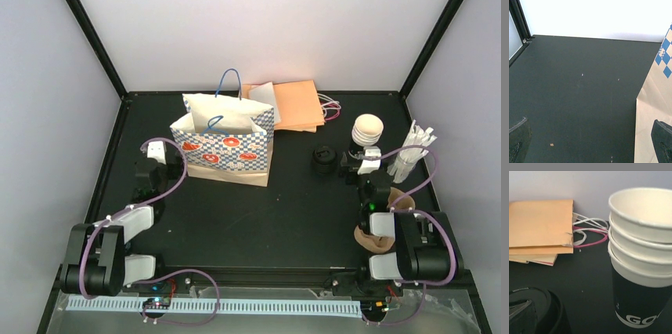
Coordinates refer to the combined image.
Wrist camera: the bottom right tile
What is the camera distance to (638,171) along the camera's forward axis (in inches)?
16.40

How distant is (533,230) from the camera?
1.153 ft

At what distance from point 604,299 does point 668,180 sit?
1.192 feet

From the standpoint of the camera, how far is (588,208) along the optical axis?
48.7cm

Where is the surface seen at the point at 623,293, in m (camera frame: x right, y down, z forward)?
(0.036, 0.044, 0.177)

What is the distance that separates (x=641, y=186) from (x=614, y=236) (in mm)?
352

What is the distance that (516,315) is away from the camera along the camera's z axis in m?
0.082

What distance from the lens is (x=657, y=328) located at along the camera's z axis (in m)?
0.208

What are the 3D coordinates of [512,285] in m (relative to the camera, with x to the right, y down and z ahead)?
(-0.126, 0.054, 0.281)

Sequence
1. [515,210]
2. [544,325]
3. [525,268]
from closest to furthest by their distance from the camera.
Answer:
1. [544,325]
2. [525,268]
3. [515,210]

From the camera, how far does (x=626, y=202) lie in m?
0.169

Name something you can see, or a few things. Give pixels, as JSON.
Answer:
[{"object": "round lid", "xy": [537, 322]}]

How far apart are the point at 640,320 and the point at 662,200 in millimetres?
141

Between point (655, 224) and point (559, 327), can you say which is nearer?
point (655, 224)

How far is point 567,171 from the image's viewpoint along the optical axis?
1.429 ft

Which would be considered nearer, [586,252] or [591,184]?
[586,252]

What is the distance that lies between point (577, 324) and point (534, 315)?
0.448ft

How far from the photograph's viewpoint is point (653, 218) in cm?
18.0
